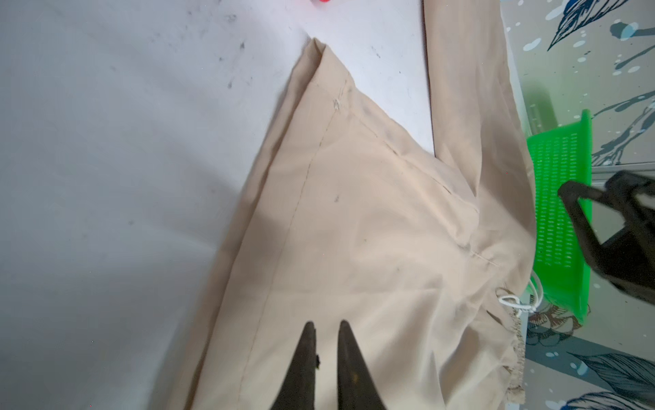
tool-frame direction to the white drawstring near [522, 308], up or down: down
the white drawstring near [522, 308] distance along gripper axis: 18.2 cm
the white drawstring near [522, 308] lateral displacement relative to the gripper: right by 30.5 cm
